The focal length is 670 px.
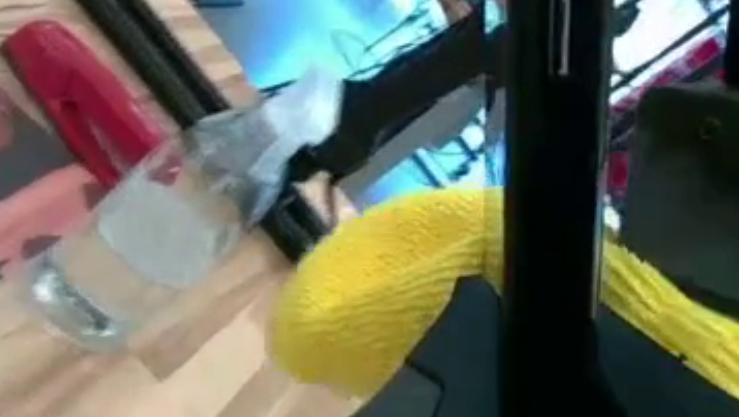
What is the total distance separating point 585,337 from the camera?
76 mm

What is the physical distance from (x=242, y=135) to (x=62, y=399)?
21.1 centimetres

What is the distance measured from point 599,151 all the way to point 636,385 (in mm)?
25

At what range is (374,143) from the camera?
0.61 meters

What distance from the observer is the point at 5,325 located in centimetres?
46.9

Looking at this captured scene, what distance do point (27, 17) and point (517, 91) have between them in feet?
2.27

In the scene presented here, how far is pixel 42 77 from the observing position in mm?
596

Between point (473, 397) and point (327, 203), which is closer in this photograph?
point (473, 397)

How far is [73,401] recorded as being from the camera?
47.2 centimetres

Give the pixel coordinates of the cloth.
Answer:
(403, 287)

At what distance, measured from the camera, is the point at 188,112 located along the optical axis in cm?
73.4

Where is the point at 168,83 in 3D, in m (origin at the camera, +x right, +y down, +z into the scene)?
(-0.207, -0.132, 0.738)

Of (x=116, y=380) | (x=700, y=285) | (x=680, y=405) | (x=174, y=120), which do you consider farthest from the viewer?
(x=174, y=120)

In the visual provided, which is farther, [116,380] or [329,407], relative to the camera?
[329,407]

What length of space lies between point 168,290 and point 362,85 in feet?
0.77

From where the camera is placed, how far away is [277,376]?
2.032ft

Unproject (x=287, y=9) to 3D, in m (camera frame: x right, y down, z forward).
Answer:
(-0.378, -0.956, 3.280)

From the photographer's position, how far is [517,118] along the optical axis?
0.07 m
